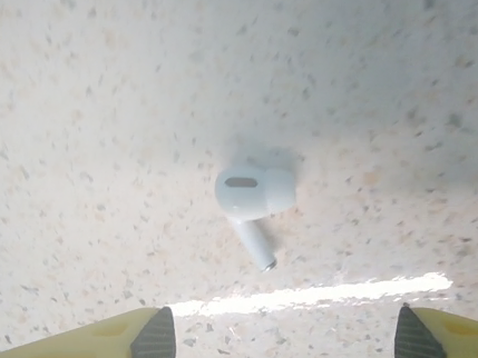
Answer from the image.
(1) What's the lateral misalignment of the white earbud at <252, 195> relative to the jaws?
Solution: 0.008 m to the left, roughly.
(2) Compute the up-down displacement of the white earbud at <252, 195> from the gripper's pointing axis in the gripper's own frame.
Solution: You need 0.013 m up.
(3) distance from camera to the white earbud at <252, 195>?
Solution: Its depth is about 0.118 m.
